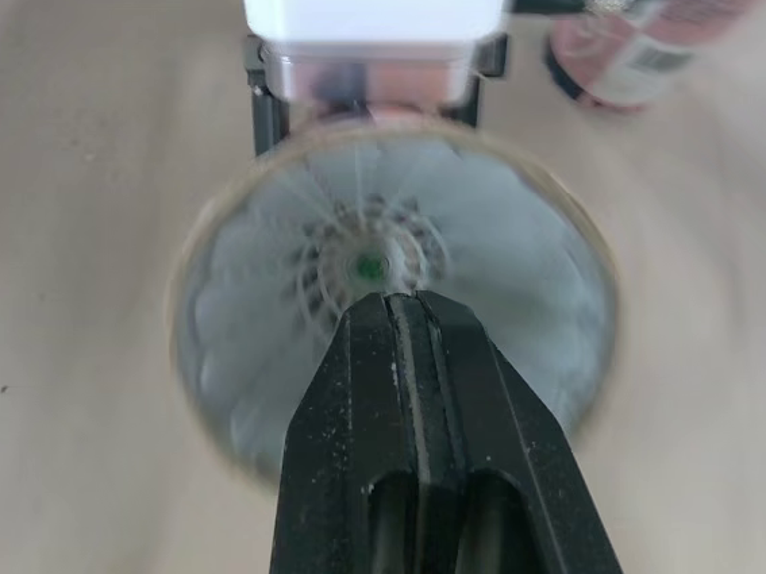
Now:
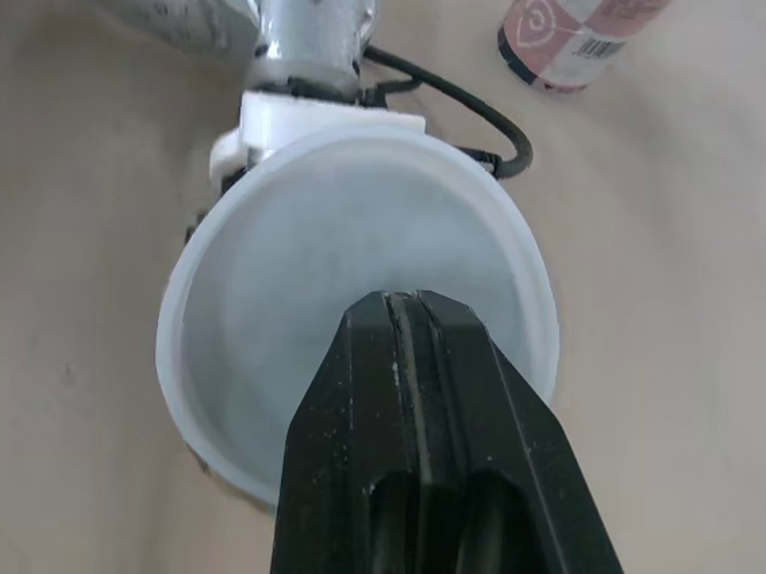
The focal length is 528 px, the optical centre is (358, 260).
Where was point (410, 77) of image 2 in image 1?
moved
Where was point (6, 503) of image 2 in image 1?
out of view
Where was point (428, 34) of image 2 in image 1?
hidden
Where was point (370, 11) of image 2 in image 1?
moved
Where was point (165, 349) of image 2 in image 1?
moved
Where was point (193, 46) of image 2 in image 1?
moved
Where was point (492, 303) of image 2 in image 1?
hidden
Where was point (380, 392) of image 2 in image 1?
on the gripper
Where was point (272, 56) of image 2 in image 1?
moved
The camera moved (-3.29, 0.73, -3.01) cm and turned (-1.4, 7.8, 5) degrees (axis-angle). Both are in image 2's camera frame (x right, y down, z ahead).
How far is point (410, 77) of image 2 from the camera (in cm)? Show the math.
Same point in image 1: it moved, so can't triangulate
Depth ≈ 27.2 cm
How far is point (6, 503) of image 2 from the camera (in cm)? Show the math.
Same point in image 1: out of view, so can't triangulate
Depth ≈ 17.8 cm
